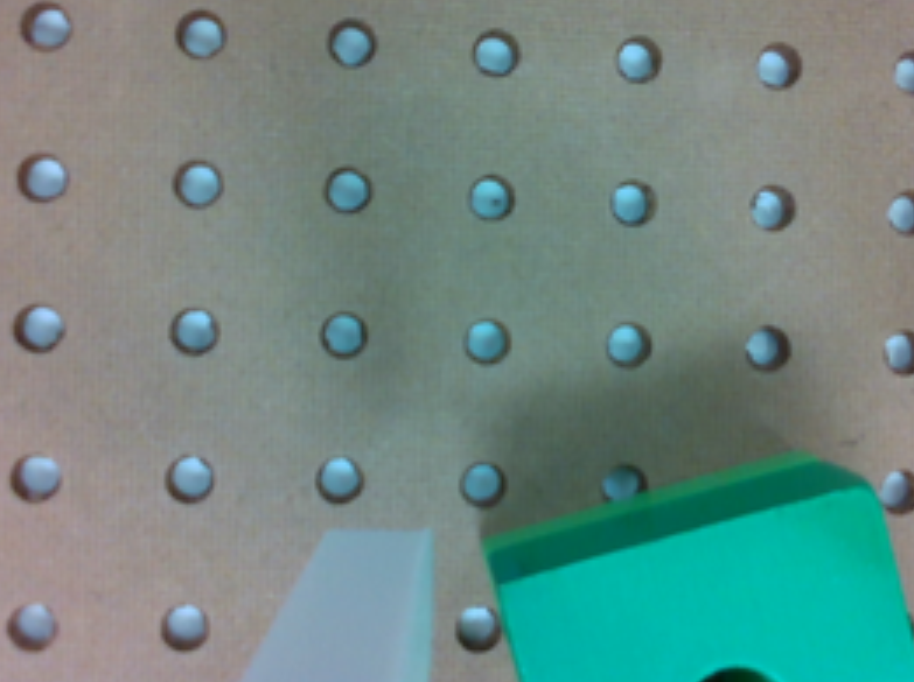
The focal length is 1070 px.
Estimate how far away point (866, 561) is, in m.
0.164
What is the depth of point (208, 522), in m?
0.186
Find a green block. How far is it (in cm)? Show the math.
Position in the image: (733, 589)
Edge pixels: (520, 663), (894, 570)
Span in the image = √((894 - 520)² + (663 - 570)²) = 385 px
True span ≈ 5.8 cm
Depth = focal length × true span / span in the image = 1070 × 5.8 / 385 = 16.1 cm
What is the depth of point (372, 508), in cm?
18.9
